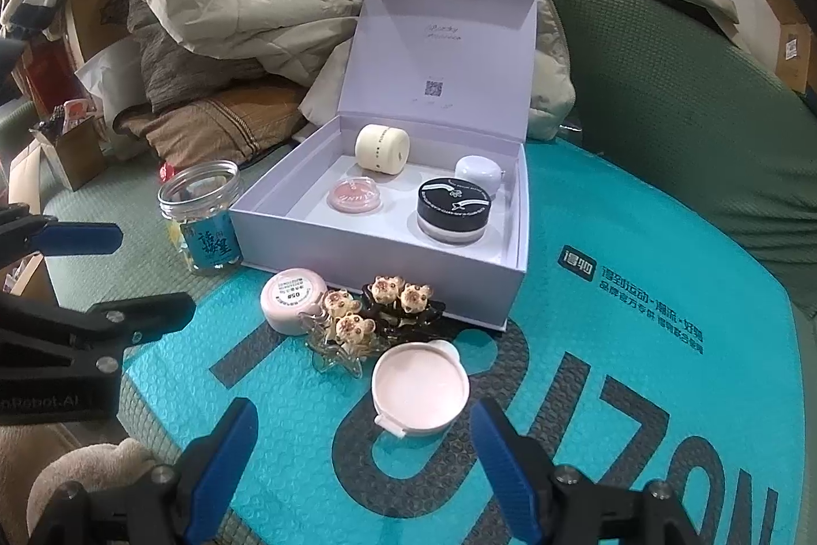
How wide does the white round case measure?
a. 3.3 cm
b. 1.1 cm
c. 5.7 cm
d. 1.9 cm
Answer:
c
